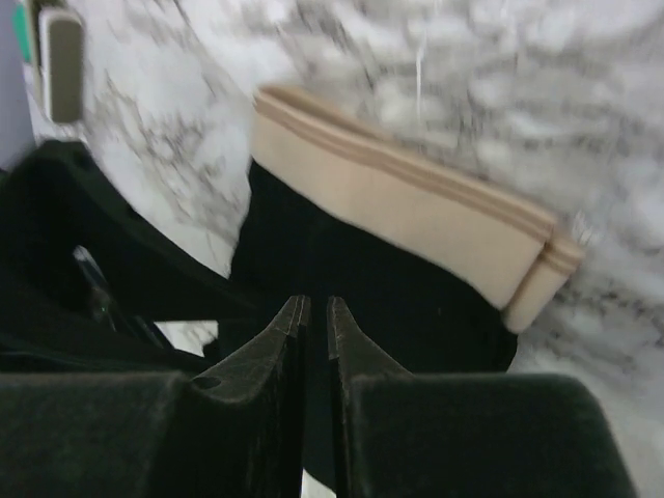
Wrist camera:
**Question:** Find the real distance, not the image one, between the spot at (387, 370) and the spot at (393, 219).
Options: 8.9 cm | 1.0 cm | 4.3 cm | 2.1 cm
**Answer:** 8.9 cm

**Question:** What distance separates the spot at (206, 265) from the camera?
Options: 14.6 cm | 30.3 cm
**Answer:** 30.3 cm

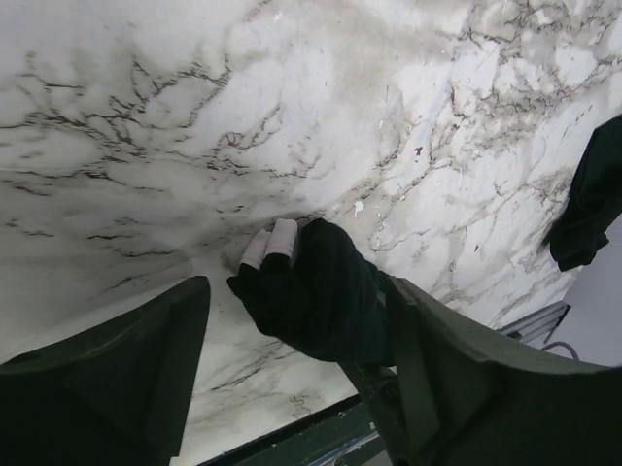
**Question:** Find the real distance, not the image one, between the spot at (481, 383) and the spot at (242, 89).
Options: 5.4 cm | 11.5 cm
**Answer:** 11.5 cm

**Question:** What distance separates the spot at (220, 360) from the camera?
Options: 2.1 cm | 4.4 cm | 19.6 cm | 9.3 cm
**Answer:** 19.6 cm

